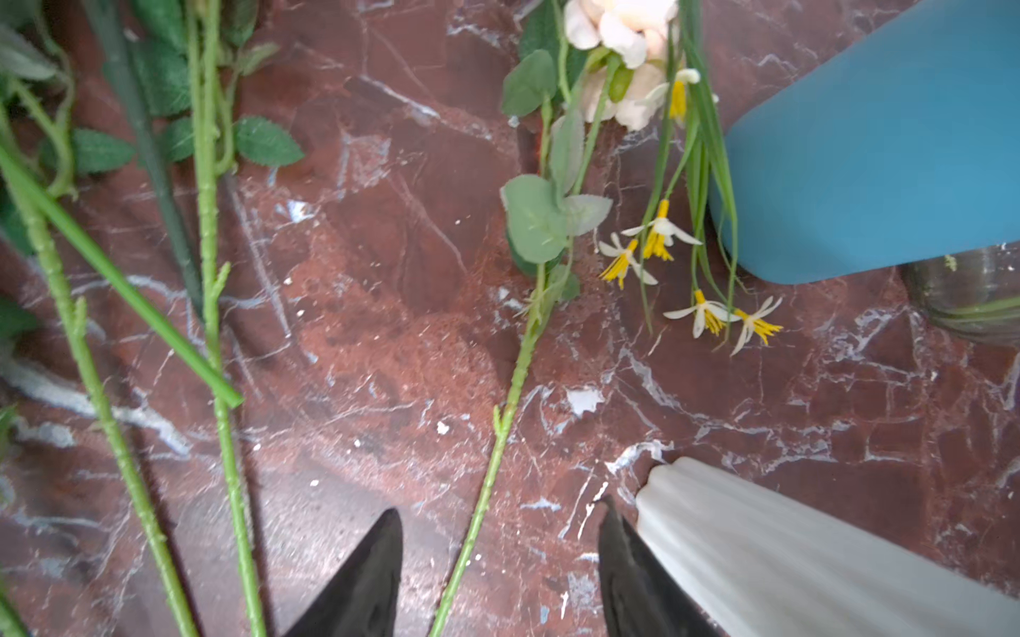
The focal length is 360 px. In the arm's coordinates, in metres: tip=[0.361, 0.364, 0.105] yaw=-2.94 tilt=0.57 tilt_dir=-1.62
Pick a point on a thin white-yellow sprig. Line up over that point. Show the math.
Thin white-yellow sprig: pixel (655, 237)
Spot straight below the gripper: (472, 441)
Offset right in the image ≈ 0.083 m
Offset up in the image ≈ 0.094 m
Image right, in the arm's axes = (cos(yaw), sin(yaw)) = (cos(-2.94), sin(-2.94)) = (-0.980, -0.200)
Image up, in the arm's axes = (-sin(yaw), cos(yaw)) = (0.200, -0.980)
Move = offset right × image right + offset up × image up = 0.083 × (-0.980, -0.200) + 0.094 × (0.200, -0.980) = (-0.063, -0.109) m
Goal = tip + move = (0.361, 0.364) + (-0.063, -0.109) = (0.298, 0.255) m
Length of the move = √((-0.063)² + (-0.109)²) = 0.126 m
Lined up before moving (within 0.02 m)? 0.126 ≥ 0.02, so no
